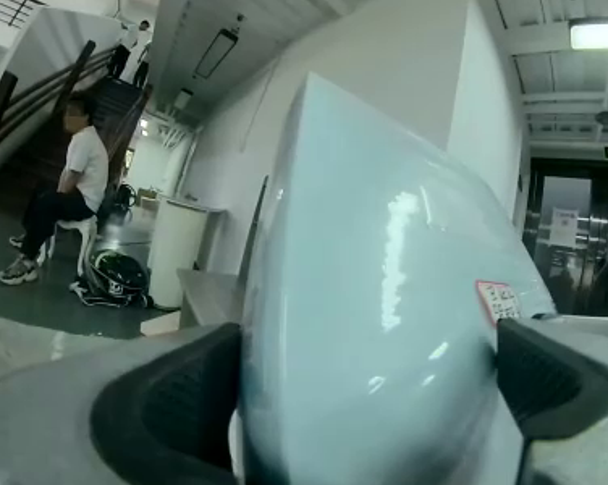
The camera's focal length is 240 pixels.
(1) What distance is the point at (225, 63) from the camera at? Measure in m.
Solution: 2.932 m.
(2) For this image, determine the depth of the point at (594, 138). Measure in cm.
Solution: 123.0 cm.
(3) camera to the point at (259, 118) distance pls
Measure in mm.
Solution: 2124 mm.
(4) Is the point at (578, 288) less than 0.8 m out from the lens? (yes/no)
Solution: No.
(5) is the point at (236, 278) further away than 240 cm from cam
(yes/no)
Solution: No.
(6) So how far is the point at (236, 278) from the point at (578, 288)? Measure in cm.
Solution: 350.4 cm.
